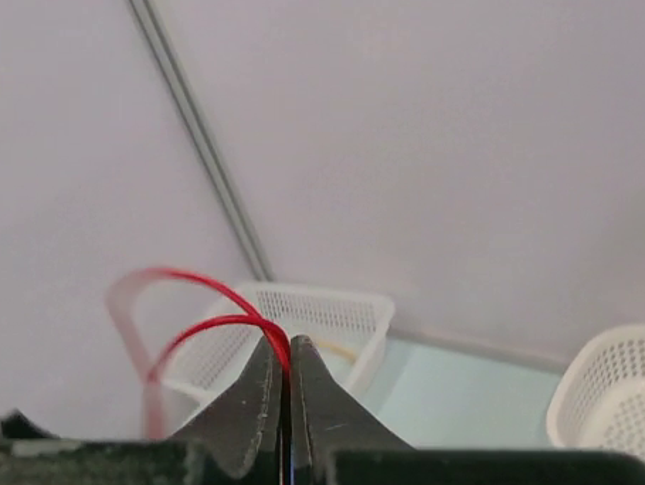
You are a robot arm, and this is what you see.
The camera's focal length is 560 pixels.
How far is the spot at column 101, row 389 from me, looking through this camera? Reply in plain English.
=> The depth of the spot at column 101, row 389 is 855 mm.
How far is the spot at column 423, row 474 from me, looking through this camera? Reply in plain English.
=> The depth of the spot at column 423, row 474 is 32 mm.
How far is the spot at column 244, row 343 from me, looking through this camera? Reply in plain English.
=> The depth of the spot at column 244, row 343 is 1040 mm.
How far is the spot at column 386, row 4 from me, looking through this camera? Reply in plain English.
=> The depth of the spot at column 386, row 4 is 649 mm.
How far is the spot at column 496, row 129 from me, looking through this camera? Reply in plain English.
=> The depth of the spot at column 496, row 129 is 665 mm.
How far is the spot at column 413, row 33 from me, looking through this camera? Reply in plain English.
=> The depth of the spot at column 413, row 33 is 653 mm.
